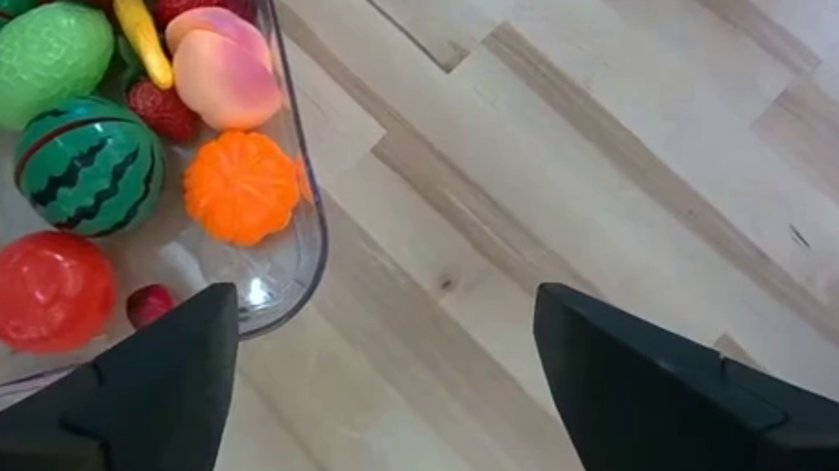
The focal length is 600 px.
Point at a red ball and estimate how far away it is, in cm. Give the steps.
Location: (47, 292)
Edge pixels: (49, 231), (49, 353)
Size in the image = 353 − 231 = 122 px
Real size ≈ 5.1 cm
Depth = focal length × real size ÷ size in the image = 600 × 5.1 ÷ 122 = 25.1 cm
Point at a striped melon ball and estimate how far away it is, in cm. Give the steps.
Location: (87, 167)
Edge pixels: (39, 116), (141, 218)
Size in the image = √((141 − 39)² + (218 − 116)²) = 144 px
Real size ≈ 5.8 cm
Depth = focal length × real size ÷ size in the image = 600 × 5.8 ÷ 144 = 24.2 cm
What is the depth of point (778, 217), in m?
0.30
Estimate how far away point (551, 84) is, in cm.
31.1
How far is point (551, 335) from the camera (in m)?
0.10
